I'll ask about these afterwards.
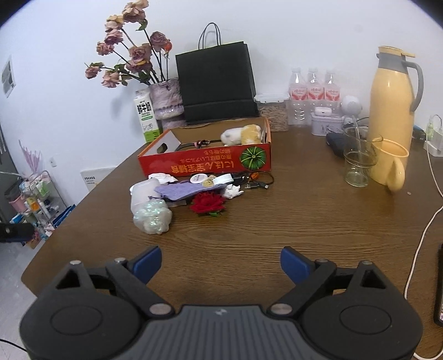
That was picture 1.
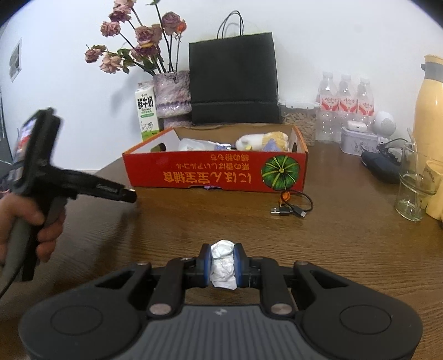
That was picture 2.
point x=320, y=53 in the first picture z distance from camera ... 51.6 cm.
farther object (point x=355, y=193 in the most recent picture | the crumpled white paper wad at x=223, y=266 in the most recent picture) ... Point x=355, y=193 in the most recent picture.
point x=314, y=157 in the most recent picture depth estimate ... 44.9 cm.
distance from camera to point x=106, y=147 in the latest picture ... 89.5 cm.
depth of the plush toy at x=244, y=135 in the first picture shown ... 53.8 cm.
